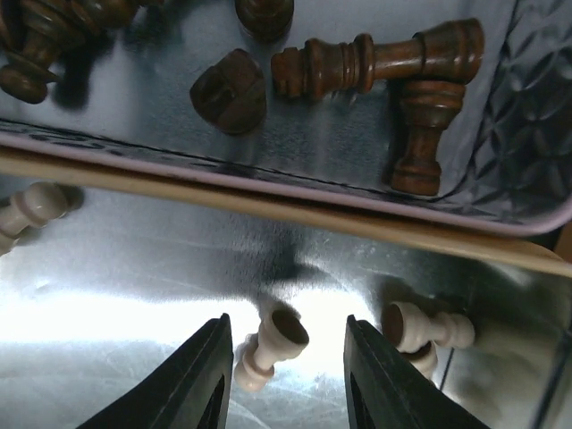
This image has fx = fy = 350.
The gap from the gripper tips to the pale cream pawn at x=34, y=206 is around 8.1 centimetres.
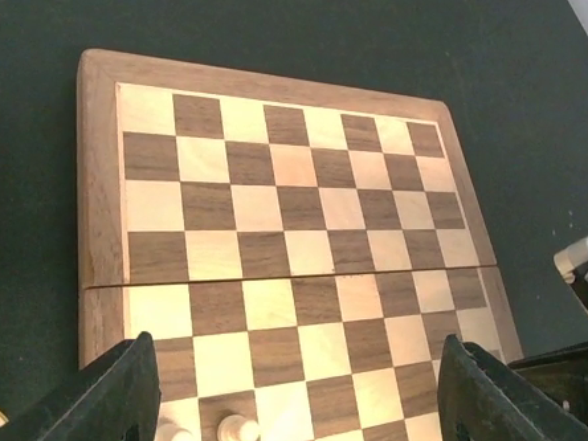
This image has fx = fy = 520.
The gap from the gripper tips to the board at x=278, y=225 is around 22.1 centimetres.
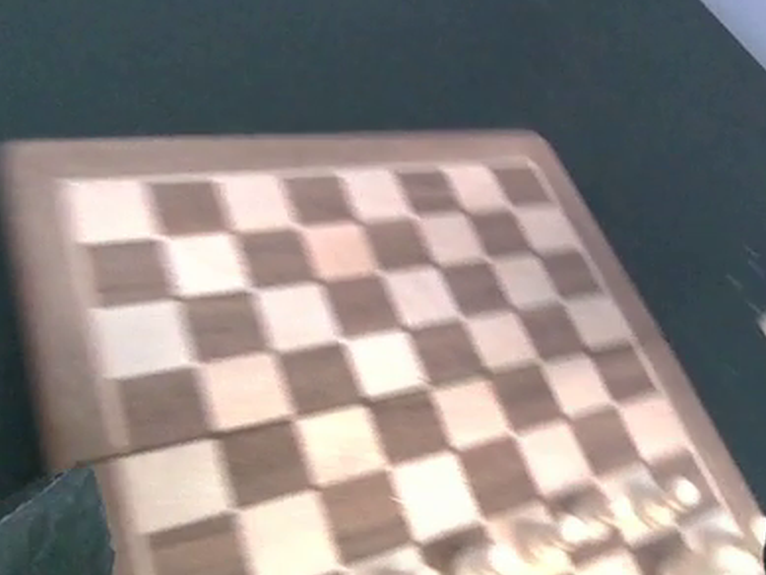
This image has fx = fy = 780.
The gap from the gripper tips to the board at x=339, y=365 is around 22.6 centimetres.
